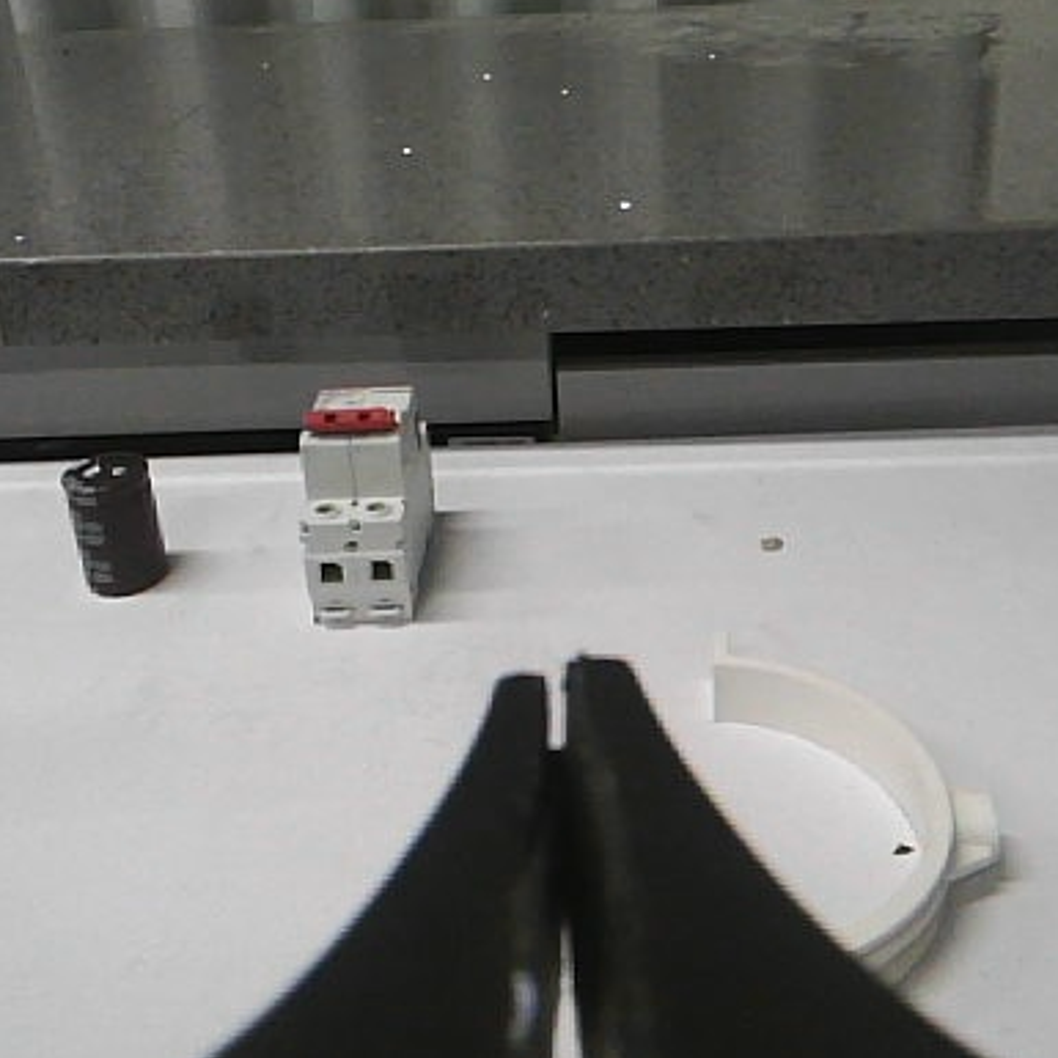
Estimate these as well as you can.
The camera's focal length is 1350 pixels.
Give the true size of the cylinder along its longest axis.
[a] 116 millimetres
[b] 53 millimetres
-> [b] 53 millimetres
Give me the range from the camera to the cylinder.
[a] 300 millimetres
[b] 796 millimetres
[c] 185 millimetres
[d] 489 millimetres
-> [d] 489 millimetres
